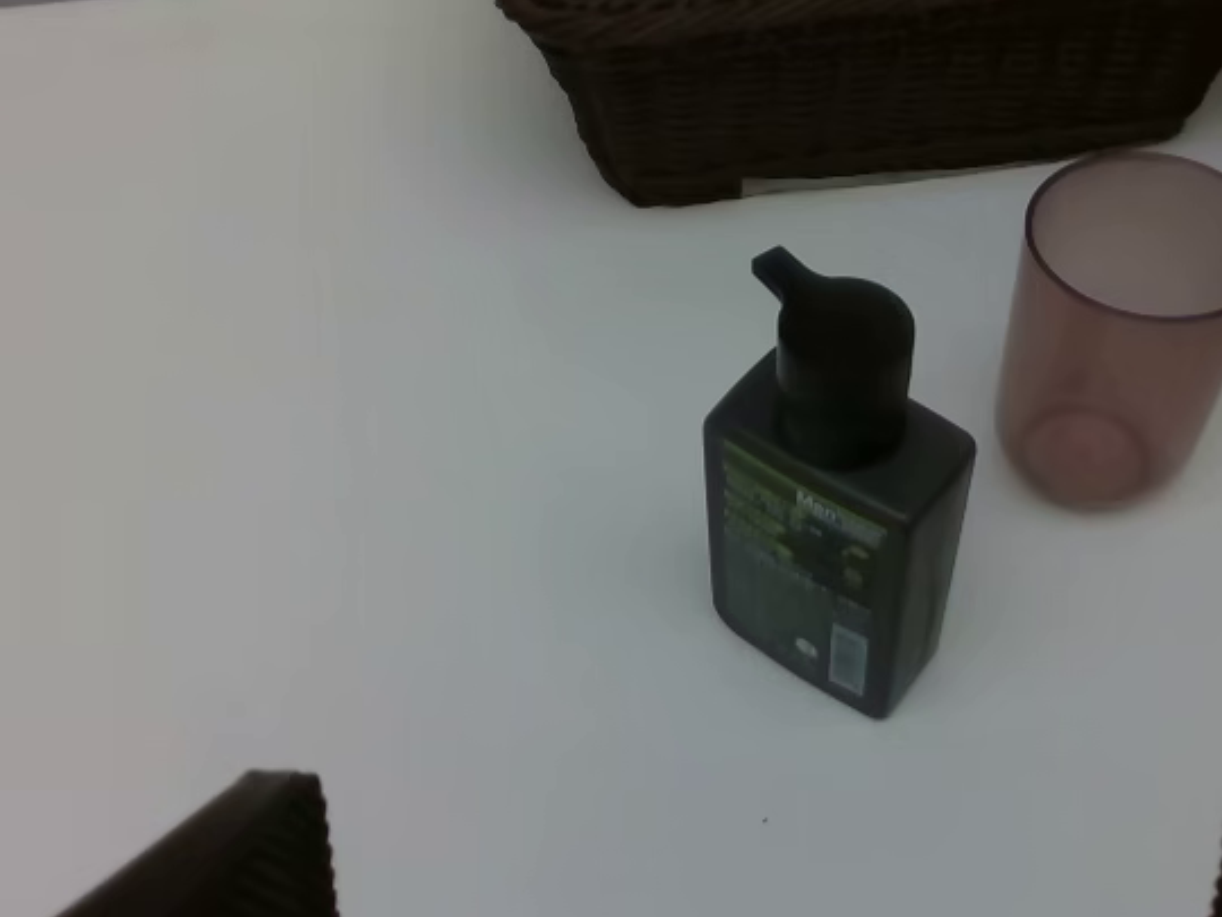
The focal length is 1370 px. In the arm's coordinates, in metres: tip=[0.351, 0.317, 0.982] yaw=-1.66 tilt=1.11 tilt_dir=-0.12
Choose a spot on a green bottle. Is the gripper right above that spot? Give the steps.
Green bottle: at (838, 521)
Spot straight below the gripper: below the picture
Offset right in the picture: about 0.030 m
Offset up in the picture: about 0.148 m
Picture right, in the arm's axes = (cos(yaw), sin(yaw)) = (cos(-1.66), sin(-1.66)) = (-0.089, -0.996)
Picture up, in the arm's axes = (-sin(yaw), cos(yaw)) = (0.996, -0.089)
Move = offset right * picture right + offset up * picture up = 0.030 * (-0.089, -0.996) + 0.148 * (0.996, -0.089) = (0.145, -0.043) m
New position = tip + move = (0.351, 0.317) + (0.145, -0.043) = (0.496, 0.274) m
Distance to move = sqrt(0.145^2 + (-0.043)^2) = 0.151 m
Lined up (within 0.02 m)? 0.151 >= 0.02, so no
